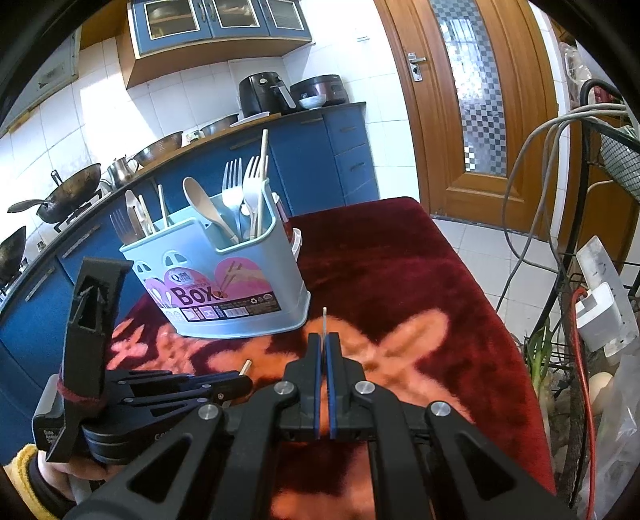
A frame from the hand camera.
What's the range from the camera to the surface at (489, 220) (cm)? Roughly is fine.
119 cm
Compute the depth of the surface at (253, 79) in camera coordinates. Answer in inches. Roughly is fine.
35 in
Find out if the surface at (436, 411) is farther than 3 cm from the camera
Yes
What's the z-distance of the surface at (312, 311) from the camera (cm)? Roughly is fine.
27 cm
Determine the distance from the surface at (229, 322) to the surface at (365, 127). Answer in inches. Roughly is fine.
59 in
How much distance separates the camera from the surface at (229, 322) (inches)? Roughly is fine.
10 in
